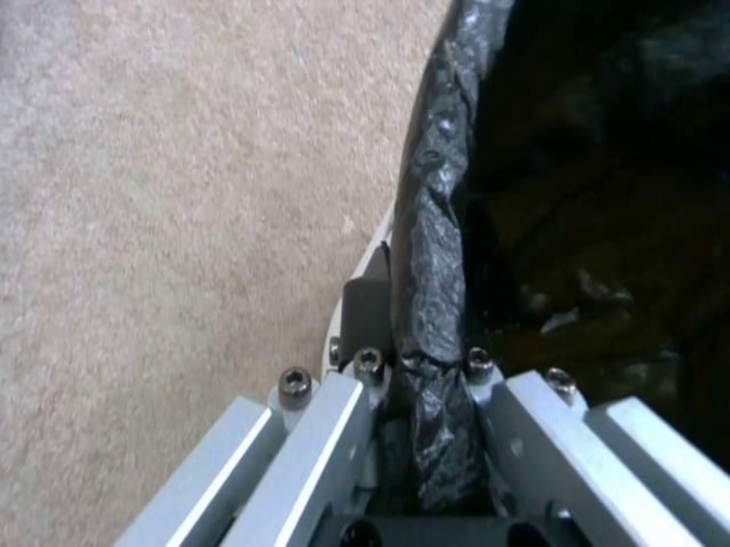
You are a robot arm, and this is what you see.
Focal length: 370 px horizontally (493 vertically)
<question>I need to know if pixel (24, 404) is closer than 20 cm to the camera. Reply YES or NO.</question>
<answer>NO.</answer>
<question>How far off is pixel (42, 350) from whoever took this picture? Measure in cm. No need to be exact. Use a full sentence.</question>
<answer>Pixel (42, 350) lies at roughly 26 cm from the camera.</answer>
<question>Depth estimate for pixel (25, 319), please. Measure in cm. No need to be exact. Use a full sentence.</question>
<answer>The camera depth at pixel (25, 319) is 26 cm.</answer>
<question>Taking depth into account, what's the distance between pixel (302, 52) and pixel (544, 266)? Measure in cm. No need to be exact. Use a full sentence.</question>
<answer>The vector from pixel (302, 52) to pixel (544, 266) has a length of 29 cm.</answer>
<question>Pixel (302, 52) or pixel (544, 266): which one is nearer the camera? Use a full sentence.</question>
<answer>Comparing pixel (302, 52) and pixel (544, 266), the smaller distance from the camera belongs to pixel (544, 266).</answer>
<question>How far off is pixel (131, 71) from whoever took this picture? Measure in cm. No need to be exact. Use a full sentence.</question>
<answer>Pixel (131, 71) is at a depth of 32 cm.</answer>
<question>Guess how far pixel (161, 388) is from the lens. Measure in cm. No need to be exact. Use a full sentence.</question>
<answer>From where the picture was taken, pixel (161, 388) is about 28 cm away.</answer>
